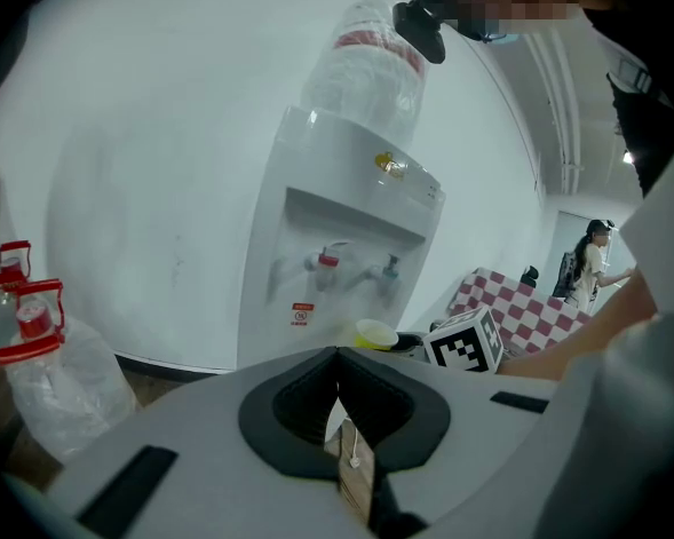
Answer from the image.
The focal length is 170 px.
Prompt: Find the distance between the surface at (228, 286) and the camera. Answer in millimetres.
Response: Roughly 434 millimetres.

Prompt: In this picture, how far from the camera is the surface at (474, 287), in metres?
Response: 0.869 metres, roughly.

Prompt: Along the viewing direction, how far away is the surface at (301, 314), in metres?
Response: 0.260 metres.

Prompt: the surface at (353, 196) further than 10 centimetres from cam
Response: yes

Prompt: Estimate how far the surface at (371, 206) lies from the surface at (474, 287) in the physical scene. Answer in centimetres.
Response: Best guess: 103.1 centimetres.

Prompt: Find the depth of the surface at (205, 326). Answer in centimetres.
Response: Somewhere near 44.4 centimetres.

